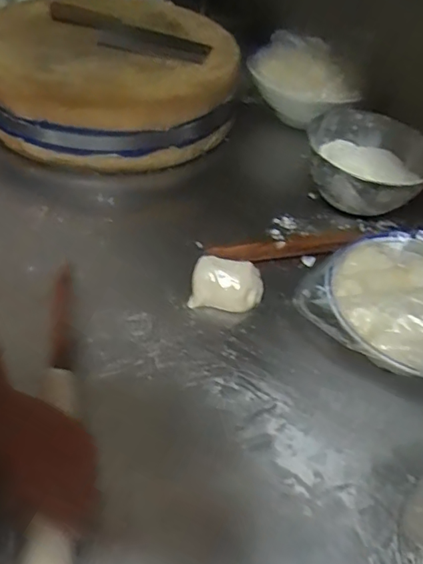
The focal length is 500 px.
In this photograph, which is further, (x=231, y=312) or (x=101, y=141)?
(x=101, y=141)

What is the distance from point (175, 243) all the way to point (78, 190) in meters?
0.21

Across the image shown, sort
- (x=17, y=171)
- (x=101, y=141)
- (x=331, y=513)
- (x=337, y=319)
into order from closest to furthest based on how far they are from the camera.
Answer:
(x=331, y=513) → (x=337, y=319) → (x=101, y=141) → (x=17, y=171)

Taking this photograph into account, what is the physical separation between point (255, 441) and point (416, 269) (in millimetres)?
281

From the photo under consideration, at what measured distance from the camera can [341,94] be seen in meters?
1.03

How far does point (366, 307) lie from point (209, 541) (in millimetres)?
285

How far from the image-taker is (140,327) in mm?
622

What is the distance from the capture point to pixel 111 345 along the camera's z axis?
59.7cm

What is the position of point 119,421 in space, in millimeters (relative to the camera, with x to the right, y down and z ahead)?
(-96, 145, 508)

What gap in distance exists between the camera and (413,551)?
44.1 cm

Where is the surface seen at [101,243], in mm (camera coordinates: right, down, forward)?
(-157, -53, 729)

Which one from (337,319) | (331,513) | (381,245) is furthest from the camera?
(381,245)

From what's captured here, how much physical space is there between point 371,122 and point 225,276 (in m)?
0.42

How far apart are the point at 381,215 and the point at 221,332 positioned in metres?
0.35

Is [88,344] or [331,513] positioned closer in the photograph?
[331,513]

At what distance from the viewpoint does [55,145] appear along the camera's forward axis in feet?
2.70

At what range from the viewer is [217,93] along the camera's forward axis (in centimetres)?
85.9

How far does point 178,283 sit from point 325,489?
325 millimetres

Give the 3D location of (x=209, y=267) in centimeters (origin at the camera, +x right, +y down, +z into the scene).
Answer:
(-0.2, -1.8, 65.7)

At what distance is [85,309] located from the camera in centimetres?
63.0

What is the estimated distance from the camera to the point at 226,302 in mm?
653

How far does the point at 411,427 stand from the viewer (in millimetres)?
554

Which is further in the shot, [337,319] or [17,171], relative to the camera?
[17,171]
